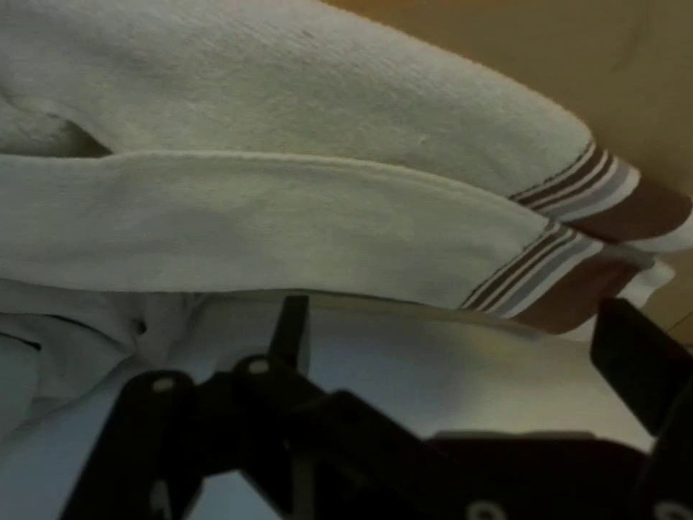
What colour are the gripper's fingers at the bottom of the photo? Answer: Black
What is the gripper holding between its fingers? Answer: Nothing that can be seen
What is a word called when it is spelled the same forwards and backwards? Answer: It is called a palindrome.
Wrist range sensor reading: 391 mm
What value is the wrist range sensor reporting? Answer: 391 mm
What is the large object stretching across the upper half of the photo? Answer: It is a folded towel with stripes near one end.
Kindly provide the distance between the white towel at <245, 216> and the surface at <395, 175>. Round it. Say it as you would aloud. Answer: three inches
